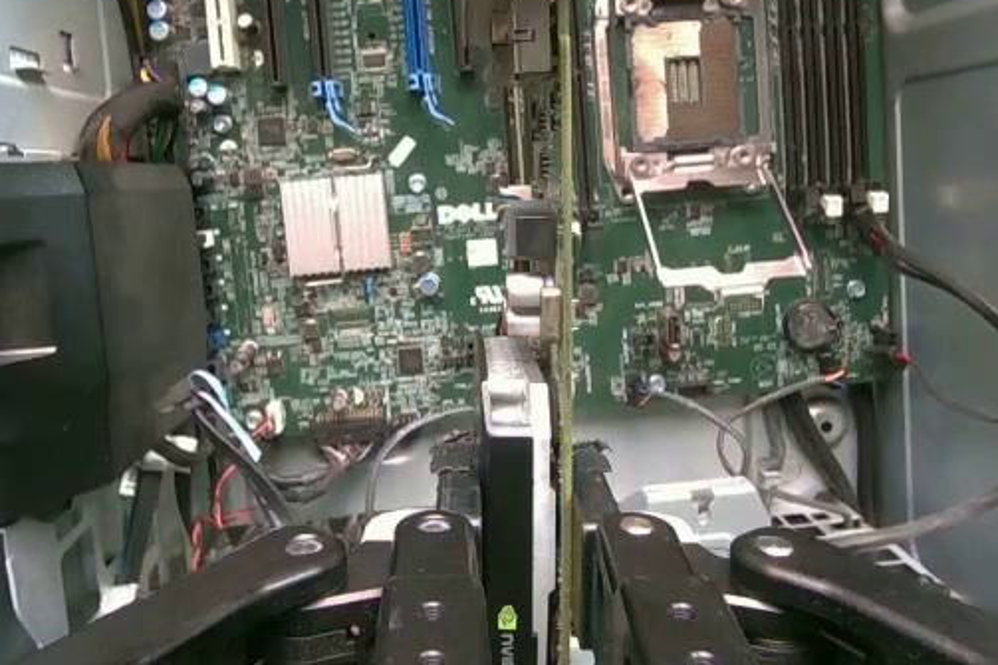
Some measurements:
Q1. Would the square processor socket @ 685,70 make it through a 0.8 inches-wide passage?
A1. No.

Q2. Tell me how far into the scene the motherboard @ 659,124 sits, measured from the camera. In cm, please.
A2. It's roughly 34.6 centimetres from the lens.

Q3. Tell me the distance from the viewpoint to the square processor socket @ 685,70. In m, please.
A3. Roughly 0.346 metres from the viewpoint.

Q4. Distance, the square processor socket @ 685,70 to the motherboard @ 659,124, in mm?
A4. About 26 millimetres.

